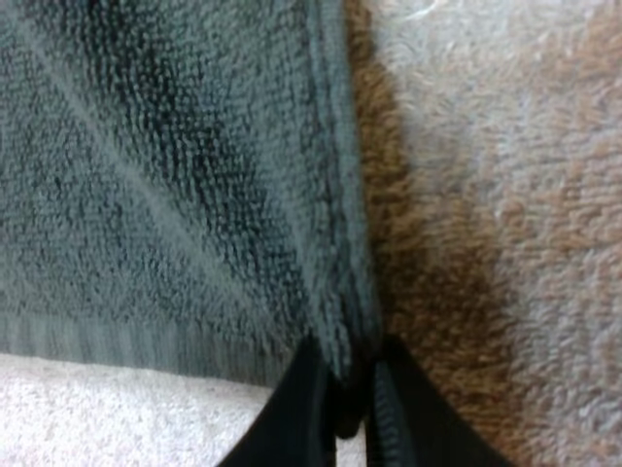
Q: What's the distance between the spot at (323, 53) and the towel at (155, 175) in millimeters? Digits only.
A: 48
Q: Of the towel at (155, 175) and the spot at (323, 53), is the latter farther from the camera?
A: no
Q: How far is the spot at (376, 71) from me, looking through this camera in millimeters? Digits only.
A: 106
Q: From this vantage point, how far off is the spot at (519, 91) in millimeters? Digits only.
A: 96
Q: depth of the spot at (281, 77)
(Unit: millimeters) Digits only.
A: 111
Q: distance from camera to the spot at (493, 106) in millimeters? Digits only.
A: 99
Q: I'm wondering how far the spot at (286, 417) is from the spot at (65, 137). (Unit: millimeters) Digits only.
A: 102
